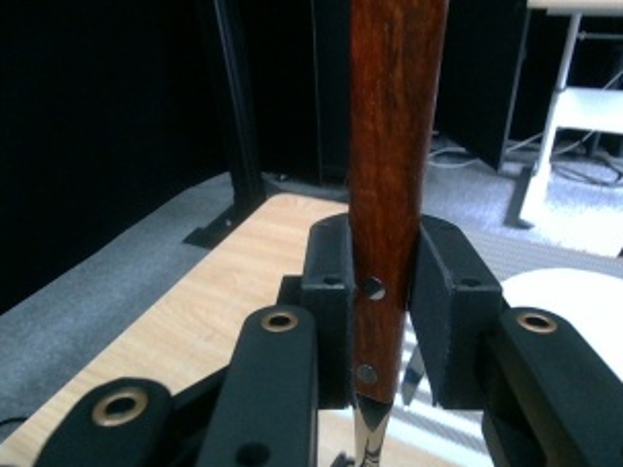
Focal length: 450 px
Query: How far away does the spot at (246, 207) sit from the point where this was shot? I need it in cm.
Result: It's 163.7 cm away.
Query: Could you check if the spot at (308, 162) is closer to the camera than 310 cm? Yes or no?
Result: yes
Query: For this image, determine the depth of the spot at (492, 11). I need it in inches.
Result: Its depth is about 57.7 in.
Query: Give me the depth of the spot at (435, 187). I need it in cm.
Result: About 185.2 cm from the camera.
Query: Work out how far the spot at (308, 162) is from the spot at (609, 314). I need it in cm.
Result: Close to 118.6 cm.
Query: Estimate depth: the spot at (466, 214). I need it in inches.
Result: It's 65.6 in away.
